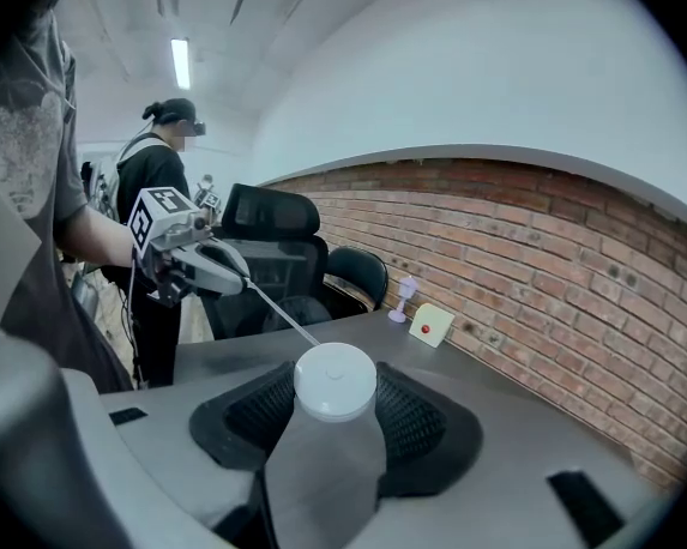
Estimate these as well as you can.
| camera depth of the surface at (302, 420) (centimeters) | 27.1 |
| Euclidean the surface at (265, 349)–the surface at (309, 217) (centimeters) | 48.2 |
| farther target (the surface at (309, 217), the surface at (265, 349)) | surface at (309, 217) |
